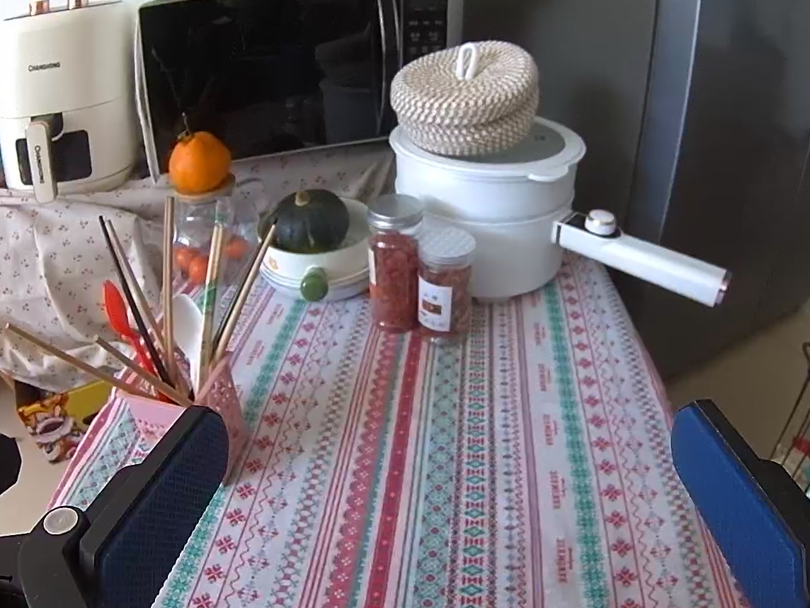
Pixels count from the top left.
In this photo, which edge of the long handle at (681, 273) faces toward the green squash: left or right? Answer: Left
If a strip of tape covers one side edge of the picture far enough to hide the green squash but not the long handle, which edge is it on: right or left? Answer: Left
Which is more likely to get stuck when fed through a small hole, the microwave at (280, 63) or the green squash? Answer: The microwave
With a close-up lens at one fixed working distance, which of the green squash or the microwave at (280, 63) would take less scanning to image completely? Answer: The green squash
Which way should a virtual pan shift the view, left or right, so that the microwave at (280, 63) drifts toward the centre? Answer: Left
